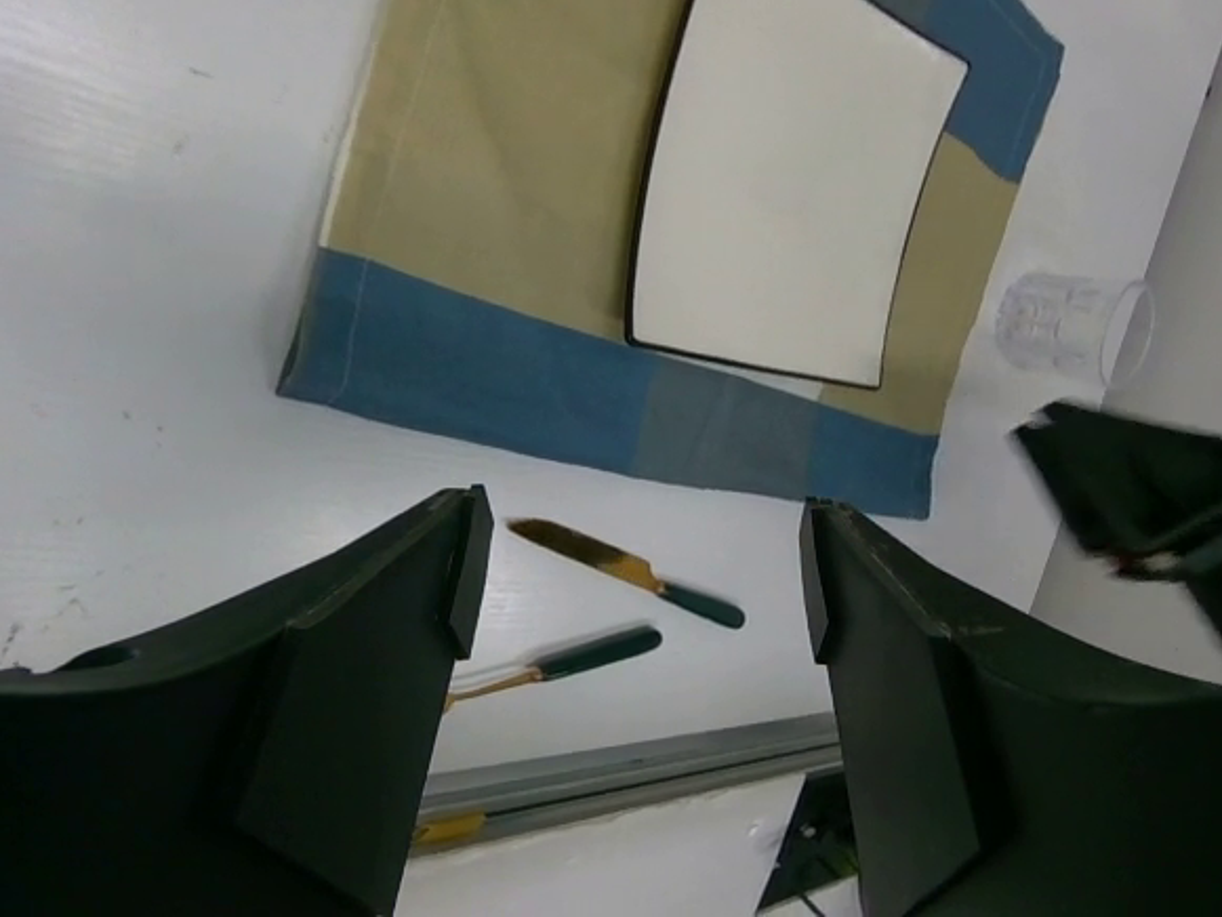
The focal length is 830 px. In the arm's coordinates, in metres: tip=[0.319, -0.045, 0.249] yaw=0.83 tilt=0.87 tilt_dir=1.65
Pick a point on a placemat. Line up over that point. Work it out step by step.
Placemat: pixel (484, 116)
Going straight down, the gripper lands at: (284, 328)
Offset right in the picture ≈ 0.087 m
Offset up in the picture ≈ 0.081 m
Picture right, in the arm's axes = (cos(yaw), sin(yaw)) = (cos(0.83), sin(0.83)) = (0.675, 0.738)
Picture up, in the arm's axes = (-sin(yaw), cos(yaw)) = (-0.738, 0.675)
Move = offset right × picture right + offset up × picture up = 0.087 × (0.675, 0.738) + 0.081 × (-0.738, 0.675) = (-0.001, 0.119) m
Target = tip + move = (0.319, -0.045) + (-0.001, 0.119) = (0.318, 0.074) m
Length of the move = √((-0.001)² + 0.119²) = 0.119 m
Lined up already (within 0.02 m)? 0.119 ≥ 0.02, so no
